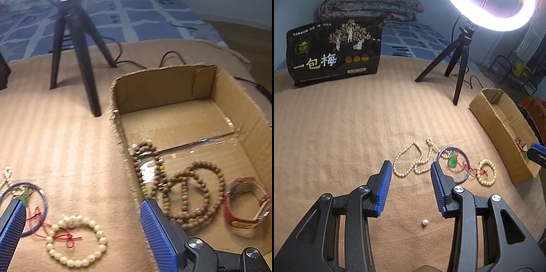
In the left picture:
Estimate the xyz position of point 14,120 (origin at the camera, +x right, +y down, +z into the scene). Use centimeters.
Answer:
(-20.2, -2.9, 30.8)

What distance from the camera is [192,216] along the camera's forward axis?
0.194 meters

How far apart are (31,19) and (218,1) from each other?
53.96 inches

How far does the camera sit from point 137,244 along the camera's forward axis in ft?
0.630

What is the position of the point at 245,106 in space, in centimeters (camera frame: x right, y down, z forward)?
(14.6, -4.0, 24.8)

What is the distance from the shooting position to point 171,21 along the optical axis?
57.6 centimetres

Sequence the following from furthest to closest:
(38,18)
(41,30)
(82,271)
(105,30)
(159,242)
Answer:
(38,18), (41,30), (105,30), (82,271), (159,242)

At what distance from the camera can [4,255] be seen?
6.2 cm

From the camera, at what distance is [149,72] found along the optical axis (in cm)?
26.8

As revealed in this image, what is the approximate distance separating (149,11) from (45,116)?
1.896 feet

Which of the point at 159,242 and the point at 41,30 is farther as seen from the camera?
the point at 41,30

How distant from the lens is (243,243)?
7.15 inches

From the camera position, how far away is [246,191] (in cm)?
21.6

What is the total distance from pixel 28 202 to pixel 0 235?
0.557ft

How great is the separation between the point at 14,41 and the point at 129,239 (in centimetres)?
67.0

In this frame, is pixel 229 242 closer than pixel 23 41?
Yes

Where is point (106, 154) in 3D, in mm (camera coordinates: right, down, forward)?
(-37, 24, 262)

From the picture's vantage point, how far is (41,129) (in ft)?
0.955

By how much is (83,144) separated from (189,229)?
171mm

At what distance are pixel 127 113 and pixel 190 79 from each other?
0.106 metres

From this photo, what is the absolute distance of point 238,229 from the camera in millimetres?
191

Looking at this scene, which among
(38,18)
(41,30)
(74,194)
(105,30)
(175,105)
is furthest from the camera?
(38,18)

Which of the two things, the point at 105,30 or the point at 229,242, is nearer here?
the point at 229,242
